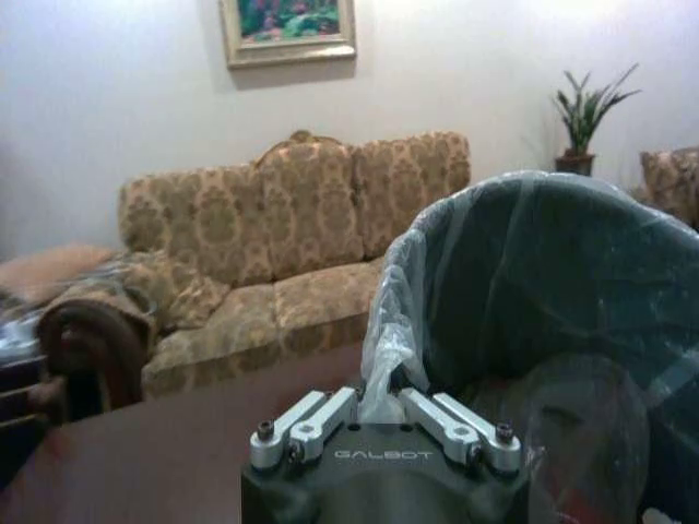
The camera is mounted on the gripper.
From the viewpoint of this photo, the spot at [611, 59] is 281 centimetres away.
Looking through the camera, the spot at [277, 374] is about 109 centimetres away.
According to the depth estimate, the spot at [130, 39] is 202 centimetres from the camera.
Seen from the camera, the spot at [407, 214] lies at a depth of 216 centimetres.
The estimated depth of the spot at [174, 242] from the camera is 192 centimetres.
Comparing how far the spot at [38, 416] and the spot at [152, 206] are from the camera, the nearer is the spot at [38, 416].
